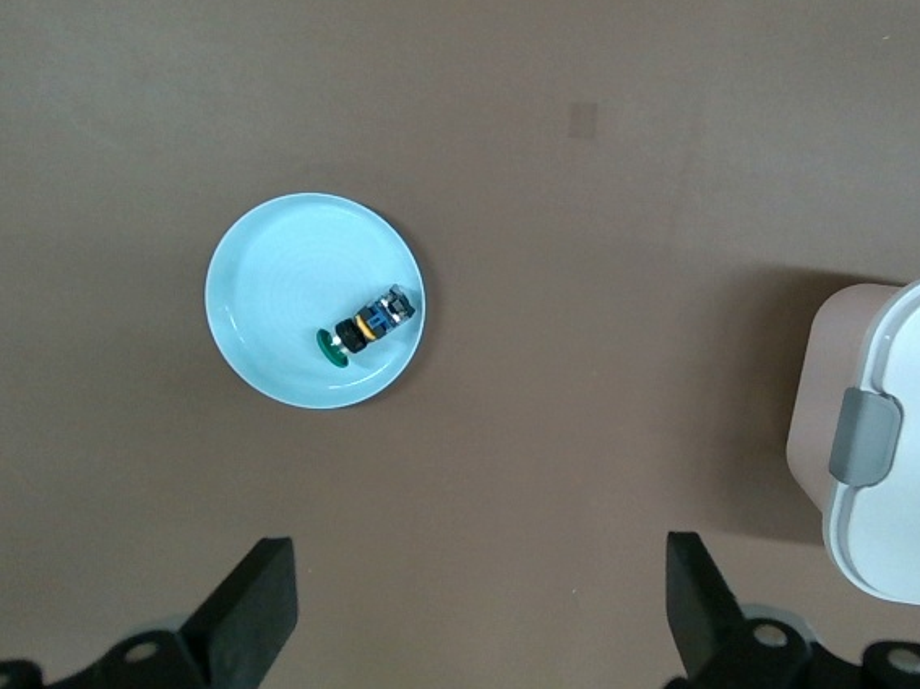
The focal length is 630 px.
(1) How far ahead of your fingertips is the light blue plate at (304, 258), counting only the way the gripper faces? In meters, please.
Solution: 0.380 m
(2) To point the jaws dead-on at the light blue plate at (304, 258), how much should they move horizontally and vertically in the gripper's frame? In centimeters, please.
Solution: left 17.9 cm; up 7.1 cm
